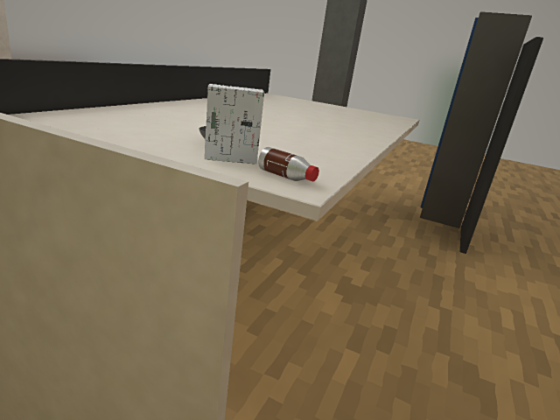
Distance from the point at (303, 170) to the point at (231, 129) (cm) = 19.1
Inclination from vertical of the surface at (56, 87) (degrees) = 0
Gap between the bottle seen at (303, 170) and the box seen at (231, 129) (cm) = 3.6
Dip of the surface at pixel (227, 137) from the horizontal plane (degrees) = 90
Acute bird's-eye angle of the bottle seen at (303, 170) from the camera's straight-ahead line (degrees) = 56
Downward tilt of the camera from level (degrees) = 22
